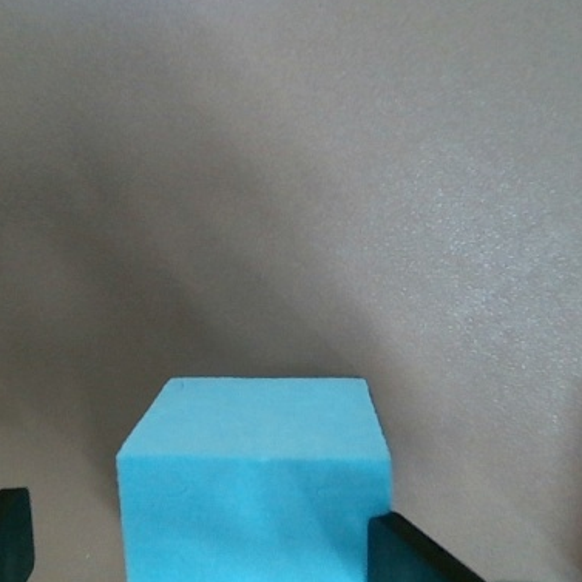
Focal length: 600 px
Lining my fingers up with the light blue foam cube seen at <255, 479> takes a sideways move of 0.5 inches right.
